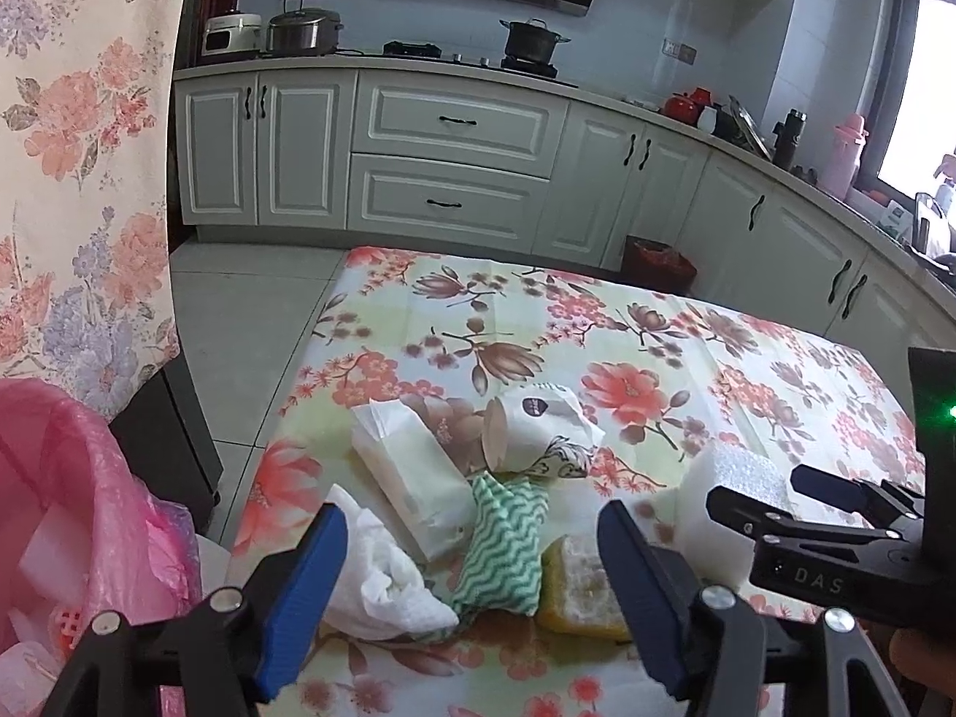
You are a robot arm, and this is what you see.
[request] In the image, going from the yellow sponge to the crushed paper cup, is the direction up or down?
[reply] Up.
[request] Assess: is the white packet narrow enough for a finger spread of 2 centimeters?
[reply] Nope.
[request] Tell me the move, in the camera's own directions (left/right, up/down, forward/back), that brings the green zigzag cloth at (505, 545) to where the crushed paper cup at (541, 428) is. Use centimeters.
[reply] Right: 2.3 centimeters, up: 5.1 centimeters, forward: 4.4 centimeters.
